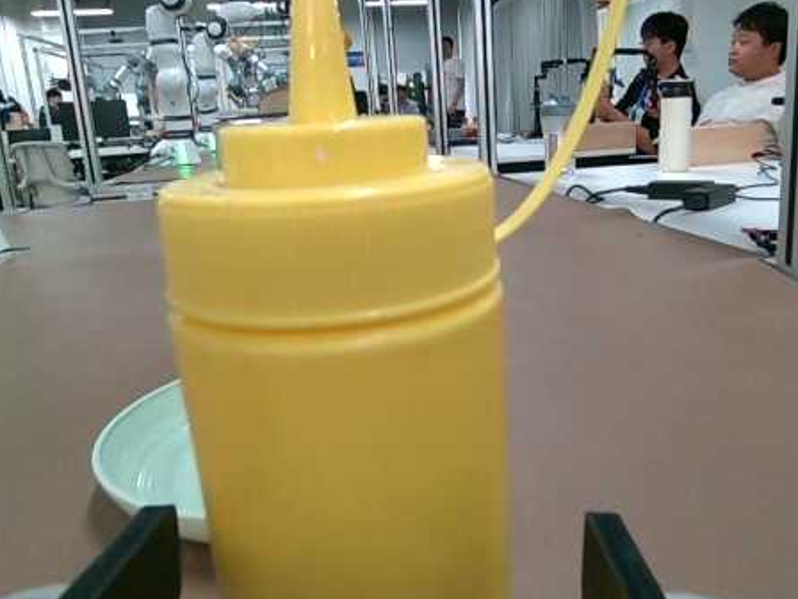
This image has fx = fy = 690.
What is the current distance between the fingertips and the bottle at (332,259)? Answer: It's 8.9 cm.
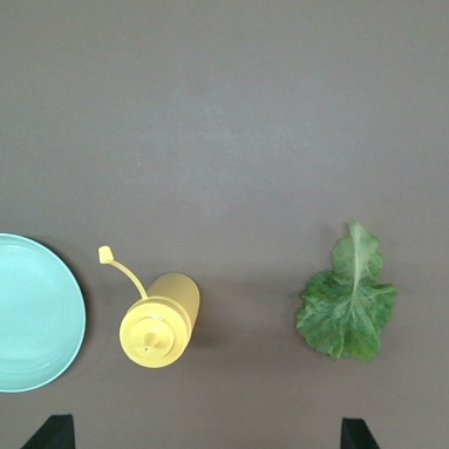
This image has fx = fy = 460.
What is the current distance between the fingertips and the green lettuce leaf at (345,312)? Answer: It's 41.2 cm.
